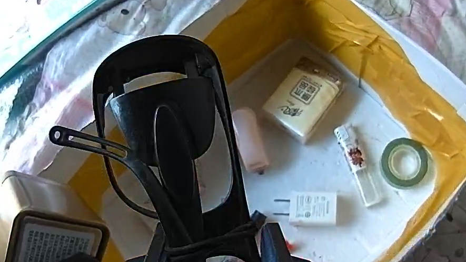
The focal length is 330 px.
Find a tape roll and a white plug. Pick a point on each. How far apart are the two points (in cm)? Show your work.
Tape roll: pixel (405, 162), depth ≈ 27.0 cm
White plug: pixel (311, 209), depth ≈ 27.0 cm
Gap in the image plane ≈ 10.4 cm
Depth gap = 27.0 − 27.0 = 0.0 cm
Straight-line distance = √(gap in the image plane² + depth gap²) = √(10.4² + 0.0²) = 10.4 cm
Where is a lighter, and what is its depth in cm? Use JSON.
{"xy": [358, 164], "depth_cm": 28.0}
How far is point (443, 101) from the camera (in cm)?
19.8
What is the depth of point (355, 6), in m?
0.21
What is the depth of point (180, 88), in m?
0.11
